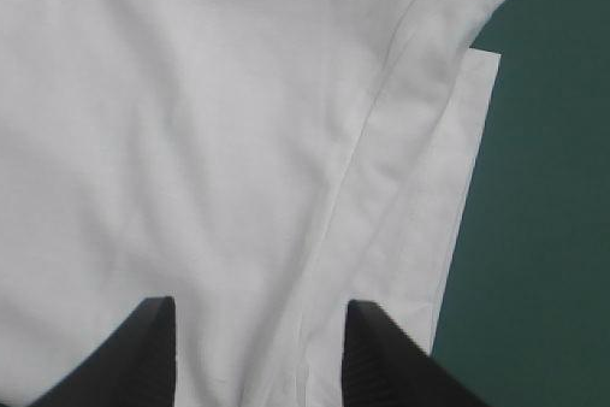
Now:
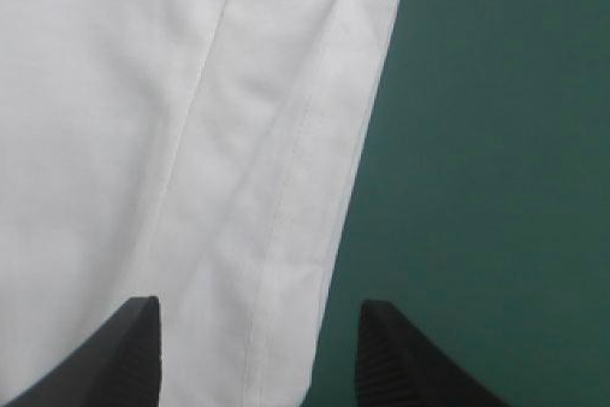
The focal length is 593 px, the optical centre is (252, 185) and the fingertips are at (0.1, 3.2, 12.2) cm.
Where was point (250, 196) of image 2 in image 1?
[379, 249]
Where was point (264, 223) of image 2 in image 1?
[388, 269]
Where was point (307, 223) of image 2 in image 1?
[421, 271]
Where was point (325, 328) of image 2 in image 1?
[434, 353]
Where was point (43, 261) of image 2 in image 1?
[240, 281]
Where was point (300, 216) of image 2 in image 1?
[415, 266]
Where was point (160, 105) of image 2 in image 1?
[322, 180]
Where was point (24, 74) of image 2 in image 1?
[236, 159]
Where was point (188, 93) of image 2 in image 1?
[340, 173]
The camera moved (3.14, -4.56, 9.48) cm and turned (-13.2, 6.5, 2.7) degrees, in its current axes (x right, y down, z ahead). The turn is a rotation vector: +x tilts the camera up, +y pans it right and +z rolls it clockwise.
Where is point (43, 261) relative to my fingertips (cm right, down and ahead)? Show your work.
Match in image 1: (240, 281)
Lens distortion: small
Corrected for the turn = (240, 281) rotated by (13.2, -6.5, -2.7) degrees = (174, 146)
Disparity in x = 174 - 43 = 131 px
Pixels from centre = 174 - 252 = -78 px
Depth = (focal length * move right - pixels from centre * move ahead) / disparity = (593 * 3.14 - (-78) * 9.48) / 131 = (1862.02 - (-739.44)) / 131 = 2601.46 / 131 = 19.9 cm
Right of the camera = (x - centre x) * depth / focal length = (43 - 252) * 19.9 / 593 = -7.0 cm
Down from the camera = (y - centre y) * depth / focal length = (261 - 185) * 19.9 / 593 = 2.6 cm
Offset = (right, down, depth) - fingertips = (-7.0, 2.6, 19.9) - (0.1, 3.2, 12.2) = (-7.1, -0.6, 7.7) cm
Between the fingers? no
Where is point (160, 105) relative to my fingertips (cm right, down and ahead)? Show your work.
Match in image 1: (322, 180)
Lens distortion: small
Corrected for the turn = (322, 180) rotated by (13.2, -6.5, -2.7) degrees = (252, 39)
Disparity in x = 252 - 160 = 92 px
Pixels from centre = 252 - 252 = 0 px
Depth = (focal length * move right - pixels from centre * move ahead) / disparity = (593 * 3.14 - 0 * 9.48) / 92 = (1862.02 - 0) / 92 = 1862.02 / 92 = 20.2 cm
Right of the camera = (x - centre x) * depth / focal length = (160 - 252) * 20.2 / 593 = -3.1 cm
Down from the camera = (y - centre y) * depth / focal length = (105 - 185) * 20.2 / 593 = -2.7 cm
Offset = (right, down, depth) - fingertips = (-3.1, -2.7, 20.2) - (0.1, 3.2, 12.2) = (-3.2, -5.9, 8.0) cm
Between the fingers? no
